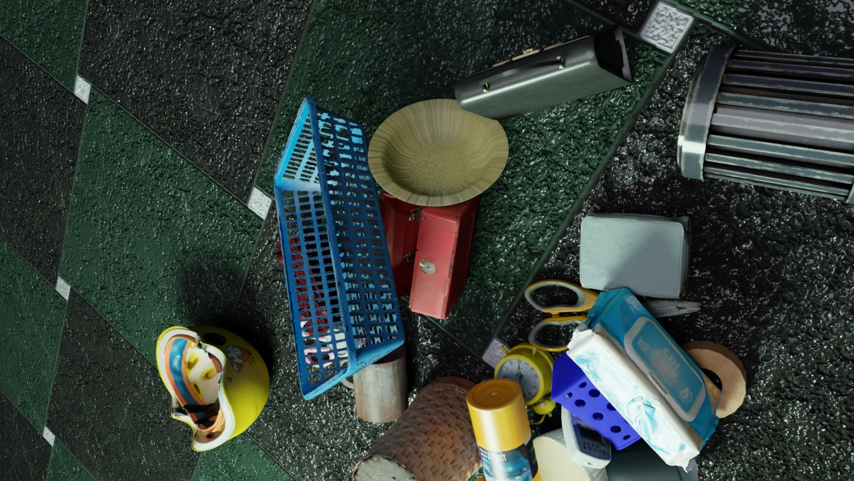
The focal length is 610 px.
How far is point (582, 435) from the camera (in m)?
0.804
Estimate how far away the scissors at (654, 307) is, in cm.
80.8
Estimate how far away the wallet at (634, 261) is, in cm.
76.2
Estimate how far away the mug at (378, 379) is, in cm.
99.3
